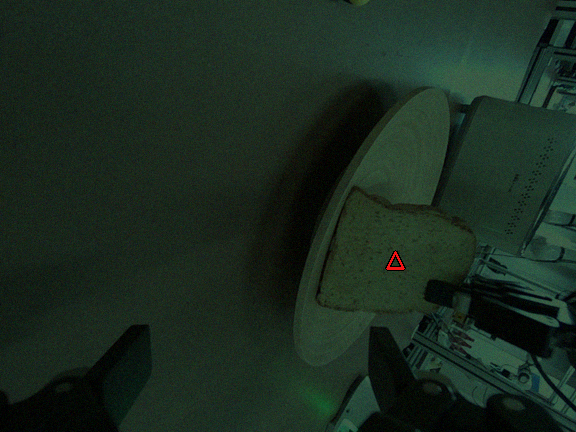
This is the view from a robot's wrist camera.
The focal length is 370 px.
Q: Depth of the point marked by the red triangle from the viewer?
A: approximately 32.7 cm
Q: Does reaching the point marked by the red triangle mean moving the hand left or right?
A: right
